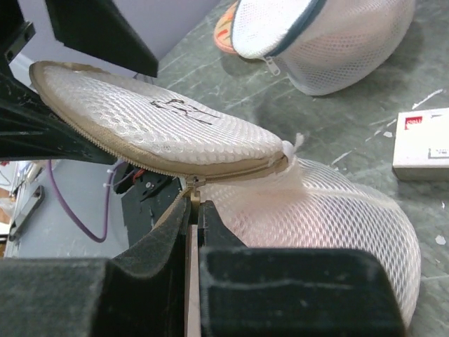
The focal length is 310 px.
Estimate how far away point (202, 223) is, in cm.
10.8
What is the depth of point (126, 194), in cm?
54.2
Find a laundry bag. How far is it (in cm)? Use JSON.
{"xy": [323, 40], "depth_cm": 29.5}
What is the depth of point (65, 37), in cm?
20.7
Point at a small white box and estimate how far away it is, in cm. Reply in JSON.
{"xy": [447, 138], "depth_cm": 24.1}
